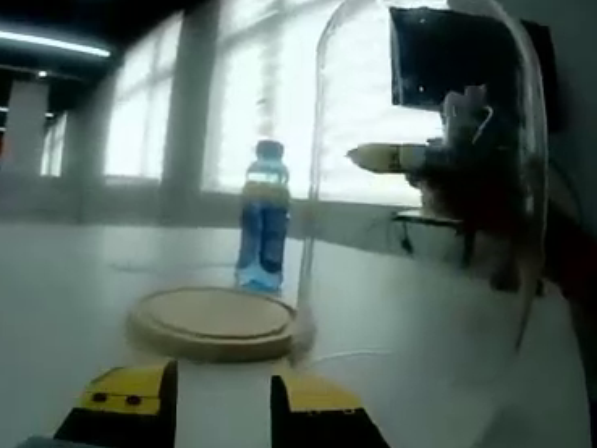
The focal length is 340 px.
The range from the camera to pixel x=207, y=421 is 17.6cm.
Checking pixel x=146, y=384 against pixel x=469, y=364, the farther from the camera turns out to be pixel x=469, y=364.
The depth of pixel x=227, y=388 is 21.9cm.
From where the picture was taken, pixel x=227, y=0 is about 240.9cm away.
